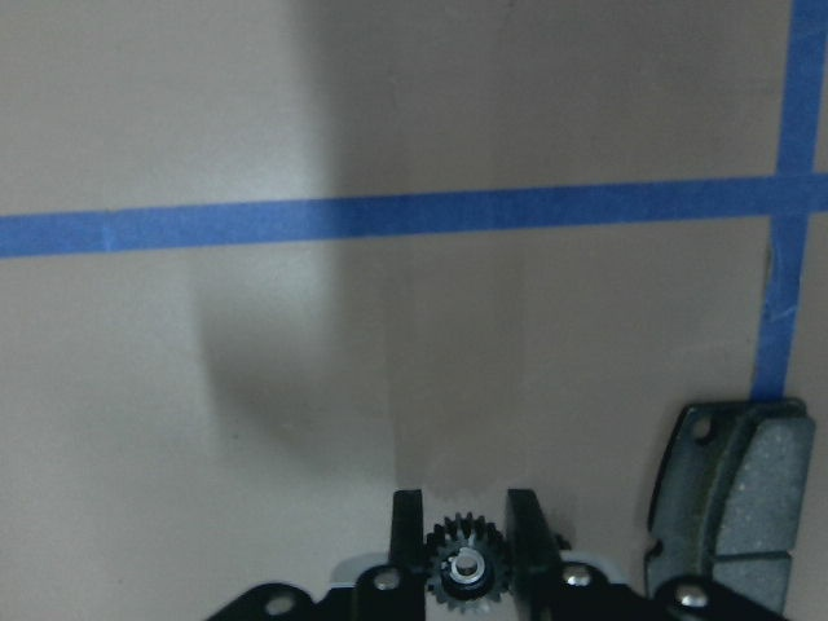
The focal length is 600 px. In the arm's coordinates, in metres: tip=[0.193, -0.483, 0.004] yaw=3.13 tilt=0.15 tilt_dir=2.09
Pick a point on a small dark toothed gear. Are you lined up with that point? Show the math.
Small dark toothed gear: at (470, 572)
Spot straight below the gripper: (464, 528)
Offset right in the image: about -0.001 m
Offset up in the image: about -0.003 m
Image right, in the arm's axes = (cos(yaw), sin(yaw)) = (cos(3.13), sin(3.13)) = (-1.000, 0.012)
Image up, in the arm's axes = (-sin(yaw), cos(yaw)) = (-0.012, -1.000)
Move = offset right * image right + offset up * image up = -0.001 * (-1.000, 0.012) + (-0.003) * (-0.012, -1.000) = (0.001, 0.003) m
New position = tip + move = (0.193, -0.483) + (0.001, 0.003) = (0.194, -0.480) m
Length of the move = sqrt(0.001^2 + 0.003^2) = 0.003 m
Lined up (within 0.02 m)? 0.003 < 0.02, so yes
